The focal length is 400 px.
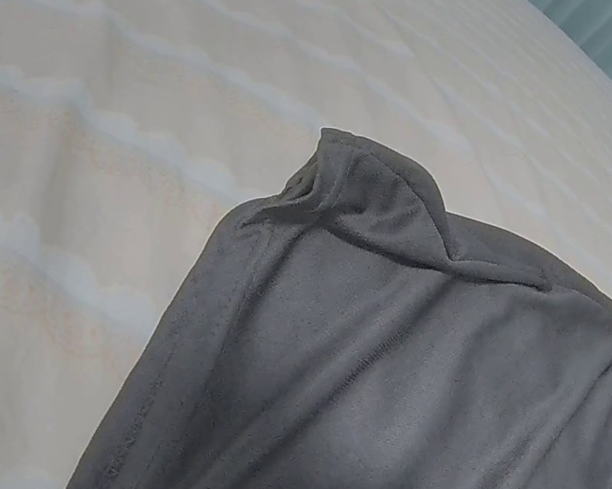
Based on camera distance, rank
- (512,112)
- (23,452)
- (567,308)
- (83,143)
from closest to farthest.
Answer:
(23,452)
(83,143)
(567,308)
(512,112)

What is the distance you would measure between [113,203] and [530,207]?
0.298 meters

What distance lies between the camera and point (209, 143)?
8.16 inches

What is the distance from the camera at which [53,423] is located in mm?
118

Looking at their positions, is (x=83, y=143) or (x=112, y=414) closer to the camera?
(x=112, y=414)

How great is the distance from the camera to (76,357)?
0.133 meters

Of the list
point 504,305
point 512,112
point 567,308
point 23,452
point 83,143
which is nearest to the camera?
point 23,452

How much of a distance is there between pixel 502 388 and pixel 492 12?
0.665 metres

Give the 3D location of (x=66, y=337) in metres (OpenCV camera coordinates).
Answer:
(-0.090, 0.030, 0.136)

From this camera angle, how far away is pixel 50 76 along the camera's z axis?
0.197 meters

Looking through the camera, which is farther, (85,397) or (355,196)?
(355,196)

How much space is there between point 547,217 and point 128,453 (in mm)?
340

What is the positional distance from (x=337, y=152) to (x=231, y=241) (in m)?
0.062

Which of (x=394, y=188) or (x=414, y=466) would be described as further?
(x=394, y=188)

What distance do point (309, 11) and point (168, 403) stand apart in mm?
320

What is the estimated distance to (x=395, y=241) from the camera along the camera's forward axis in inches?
7.95

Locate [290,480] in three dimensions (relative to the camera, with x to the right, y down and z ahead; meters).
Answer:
(-0.008, 0.087, 0.131)

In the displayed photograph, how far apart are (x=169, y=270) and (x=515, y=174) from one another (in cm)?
28.9

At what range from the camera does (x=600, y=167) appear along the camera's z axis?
1.456ft

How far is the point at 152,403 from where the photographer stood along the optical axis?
0.430 ft

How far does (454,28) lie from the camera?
17.82 inches

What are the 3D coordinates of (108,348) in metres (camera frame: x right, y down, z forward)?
(-0.075, 0.036, 0.139)

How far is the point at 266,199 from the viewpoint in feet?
0.647
